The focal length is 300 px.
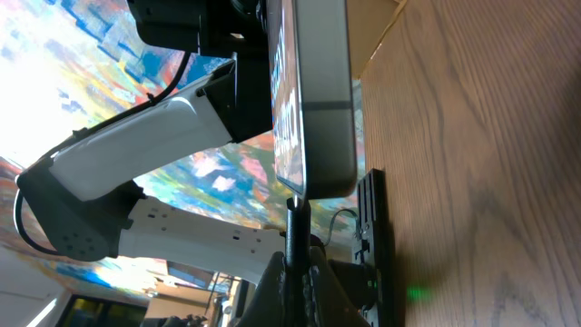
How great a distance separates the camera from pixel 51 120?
1.14m

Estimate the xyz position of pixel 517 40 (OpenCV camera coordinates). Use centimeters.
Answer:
(25.3, -13.4, 32.0)

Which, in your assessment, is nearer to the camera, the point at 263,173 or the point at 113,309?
the point at 263,173

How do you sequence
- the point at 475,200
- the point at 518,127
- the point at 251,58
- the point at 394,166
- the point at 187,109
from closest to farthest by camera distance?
1. the point at 251,58
2. the point at 187,109
3. the point at 518,127
4. the point at 475,200
5. the point at 394,166

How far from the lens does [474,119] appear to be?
35.0 centimetres

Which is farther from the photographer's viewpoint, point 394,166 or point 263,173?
point 263,173

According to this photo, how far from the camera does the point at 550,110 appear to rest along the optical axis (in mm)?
265

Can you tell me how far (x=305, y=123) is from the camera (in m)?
0.04

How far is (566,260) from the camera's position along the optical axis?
222mm

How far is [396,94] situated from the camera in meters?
0.56

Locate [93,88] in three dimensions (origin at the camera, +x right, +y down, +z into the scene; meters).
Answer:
(-0.647, -0.244, 0.970)

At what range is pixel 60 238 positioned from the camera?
308 mm

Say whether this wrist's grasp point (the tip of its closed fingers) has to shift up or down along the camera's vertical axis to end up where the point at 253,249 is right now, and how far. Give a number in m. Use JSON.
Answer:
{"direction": "down", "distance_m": 0.074}

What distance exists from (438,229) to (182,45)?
0.34 meters

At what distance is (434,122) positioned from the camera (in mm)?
425

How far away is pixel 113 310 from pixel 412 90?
491.4 cm

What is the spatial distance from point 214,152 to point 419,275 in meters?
0.97

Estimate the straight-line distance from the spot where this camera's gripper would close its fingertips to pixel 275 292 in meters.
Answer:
0.03

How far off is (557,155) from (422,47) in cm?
33.0

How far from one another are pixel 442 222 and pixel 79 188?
0.41m

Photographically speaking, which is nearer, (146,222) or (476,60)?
(146,222)

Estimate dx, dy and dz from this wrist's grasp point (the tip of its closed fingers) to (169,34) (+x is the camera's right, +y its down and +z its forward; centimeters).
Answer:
(-9.0, -13.2, 12.7)

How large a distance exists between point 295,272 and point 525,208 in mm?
275

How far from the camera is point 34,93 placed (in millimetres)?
1018

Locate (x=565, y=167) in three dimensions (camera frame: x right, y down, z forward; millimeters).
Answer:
(228, 5, 240)

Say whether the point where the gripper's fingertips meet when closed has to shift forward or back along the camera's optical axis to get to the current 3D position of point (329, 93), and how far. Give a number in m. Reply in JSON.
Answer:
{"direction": "back", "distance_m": 0.050}

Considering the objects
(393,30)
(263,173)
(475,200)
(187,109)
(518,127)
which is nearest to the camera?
(187,109)
